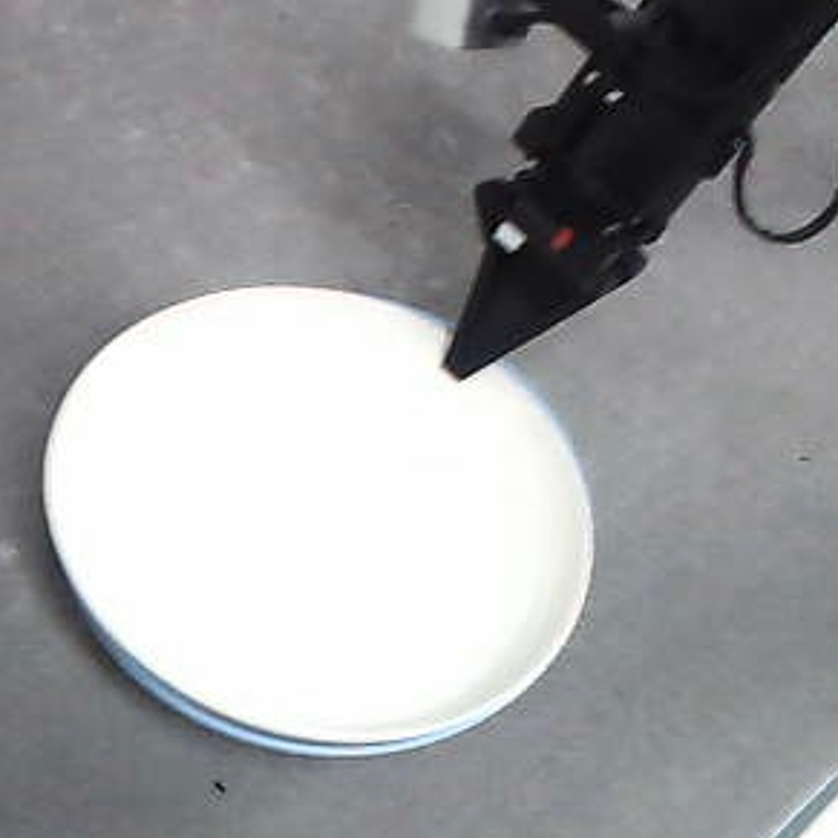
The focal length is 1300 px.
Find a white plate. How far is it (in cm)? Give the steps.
Location: (323, 511)
Edges: (47, 521), (591, 521)
Span in the image = 591 - 47 = 544 px
Physical span: about 22.3 cm
Distance = focal length * physical span / span in the image = 1300 * 22.3 / 544 = 53.3 cm
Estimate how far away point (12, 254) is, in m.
0.621
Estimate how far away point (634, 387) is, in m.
0.622
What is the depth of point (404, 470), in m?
0.559
